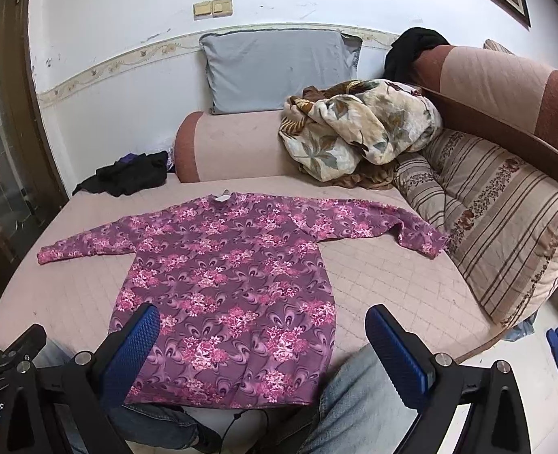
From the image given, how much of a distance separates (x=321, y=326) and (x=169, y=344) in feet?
0.805

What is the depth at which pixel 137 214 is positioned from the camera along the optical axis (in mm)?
670

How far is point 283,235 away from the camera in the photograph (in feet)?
1.856

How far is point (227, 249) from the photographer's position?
53.4 centimetres

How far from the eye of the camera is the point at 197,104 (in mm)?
963

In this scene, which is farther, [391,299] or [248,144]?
[248,144]

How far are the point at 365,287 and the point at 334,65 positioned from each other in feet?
2.812

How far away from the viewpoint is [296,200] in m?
0.674

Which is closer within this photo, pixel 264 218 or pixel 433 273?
pixel 433 273

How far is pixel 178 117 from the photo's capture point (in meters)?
0.984

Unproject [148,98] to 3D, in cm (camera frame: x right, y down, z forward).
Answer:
(-58.4, -59.2, 90.8)

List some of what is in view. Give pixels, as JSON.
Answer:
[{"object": "striped cushion", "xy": [503, 229]}]

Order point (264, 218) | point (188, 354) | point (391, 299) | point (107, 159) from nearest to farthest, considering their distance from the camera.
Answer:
point (188, 354)
point (391, 299)
point (264, 218)
point (107, 159)

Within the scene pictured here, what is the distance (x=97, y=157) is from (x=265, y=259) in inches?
45.69

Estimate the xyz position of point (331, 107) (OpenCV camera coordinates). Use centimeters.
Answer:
(16.2, -36.0, 67.9)

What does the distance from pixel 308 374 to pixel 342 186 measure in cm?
59.1

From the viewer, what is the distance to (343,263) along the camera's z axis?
0.497 meters

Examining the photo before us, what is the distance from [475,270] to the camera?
397 millimetres
